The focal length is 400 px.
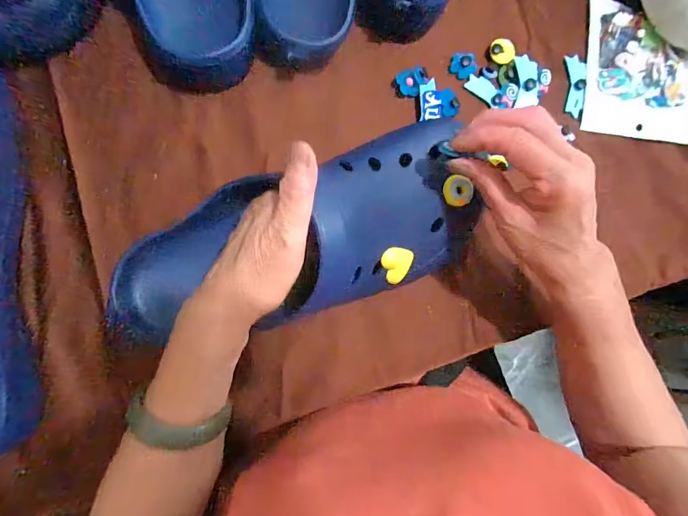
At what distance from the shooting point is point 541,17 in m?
0.392

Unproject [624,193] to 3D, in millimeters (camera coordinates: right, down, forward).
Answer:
(289, -66, 398)

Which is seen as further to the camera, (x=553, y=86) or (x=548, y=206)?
(x=553, y=86)

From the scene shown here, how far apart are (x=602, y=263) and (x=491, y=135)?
114 millimetres

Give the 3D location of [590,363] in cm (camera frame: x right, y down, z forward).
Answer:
(18.7, 8.0, 30.0)

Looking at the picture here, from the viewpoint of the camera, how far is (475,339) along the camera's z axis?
362 millimetres

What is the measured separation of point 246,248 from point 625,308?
0.886ft

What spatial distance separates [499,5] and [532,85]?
0.310 ft

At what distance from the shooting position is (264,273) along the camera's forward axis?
235mm

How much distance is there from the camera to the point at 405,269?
0.991ft

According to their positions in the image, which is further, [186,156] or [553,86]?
[553,86]

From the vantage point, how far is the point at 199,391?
257mm

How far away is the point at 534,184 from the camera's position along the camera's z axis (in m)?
0.231

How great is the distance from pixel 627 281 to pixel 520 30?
278 millimetres

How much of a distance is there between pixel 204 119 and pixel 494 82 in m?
0.273

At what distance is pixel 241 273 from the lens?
0.240 m

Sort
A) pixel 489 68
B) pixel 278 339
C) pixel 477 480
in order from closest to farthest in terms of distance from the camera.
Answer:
pixel 477 480, pixel 278 339, pixel 489 68

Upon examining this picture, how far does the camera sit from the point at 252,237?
241 millimetres

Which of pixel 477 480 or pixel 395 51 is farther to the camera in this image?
pixel 395 51

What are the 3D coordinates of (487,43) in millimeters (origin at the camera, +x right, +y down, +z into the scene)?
(140, -210, 378)

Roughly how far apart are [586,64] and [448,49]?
145 millimetres

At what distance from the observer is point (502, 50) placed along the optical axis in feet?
1.219

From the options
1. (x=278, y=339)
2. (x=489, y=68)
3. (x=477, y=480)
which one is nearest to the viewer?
(x=477, y=480)
